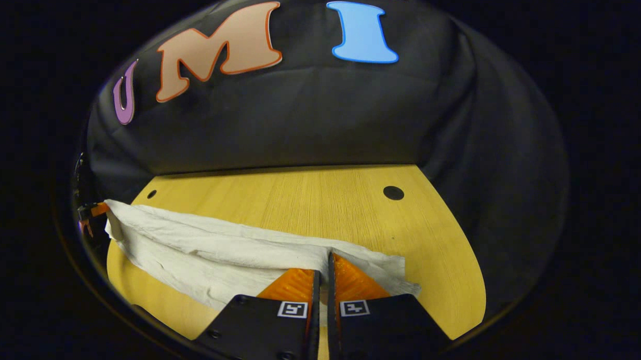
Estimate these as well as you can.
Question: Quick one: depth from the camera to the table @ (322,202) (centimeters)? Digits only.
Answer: 38

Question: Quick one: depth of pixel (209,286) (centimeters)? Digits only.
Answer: 15

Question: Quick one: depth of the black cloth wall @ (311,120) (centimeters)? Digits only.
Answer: 39

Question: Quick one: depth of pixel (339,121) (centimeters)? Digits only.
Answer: 40

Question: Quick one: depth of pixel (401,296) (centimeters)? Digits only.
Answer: 6

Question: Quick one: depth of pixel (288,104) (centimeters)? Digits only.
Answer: 36

